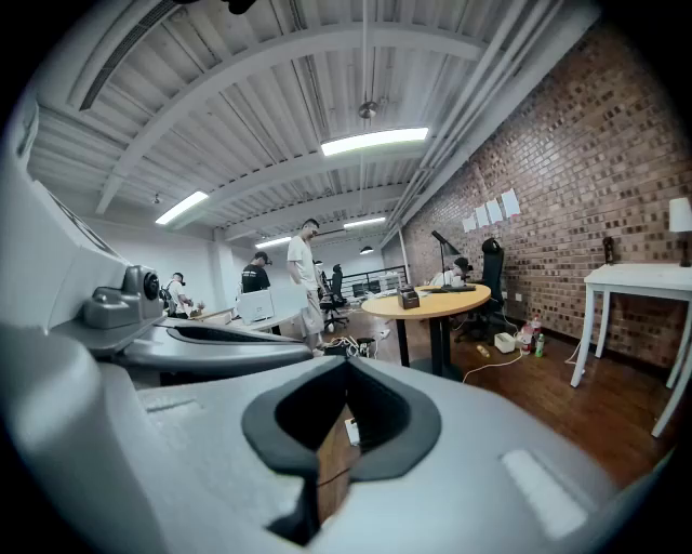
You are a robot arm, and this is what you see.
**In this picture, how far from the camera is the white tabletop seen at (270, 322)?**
123 centimeters

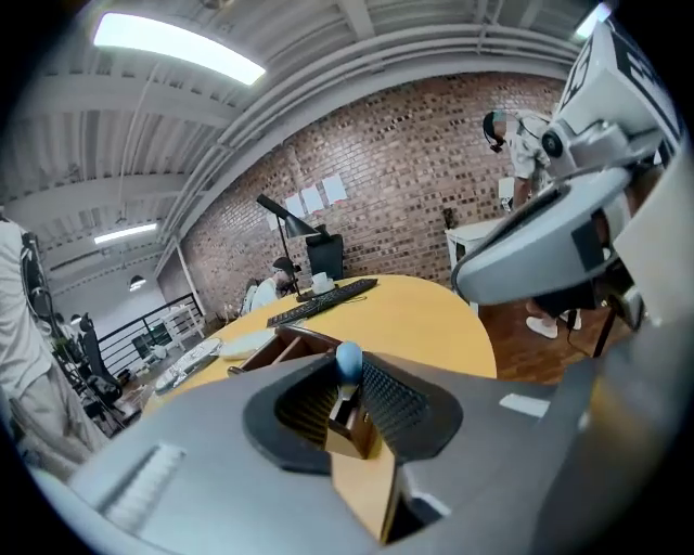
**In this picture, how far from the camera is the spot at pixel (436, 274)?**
166 centimeters

